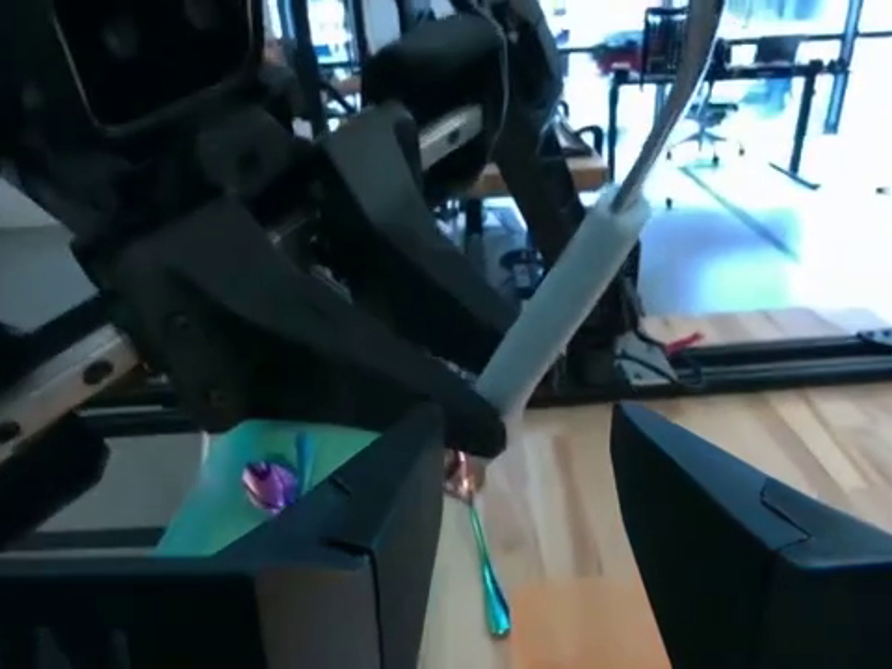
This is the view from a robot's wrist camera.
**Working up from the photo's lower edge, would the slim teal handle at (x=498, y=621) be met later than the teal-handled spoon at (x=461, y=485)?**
no

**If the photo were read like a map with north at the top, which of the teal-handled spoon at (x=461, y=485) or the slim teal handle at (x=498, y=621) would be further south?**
the slim teal handle

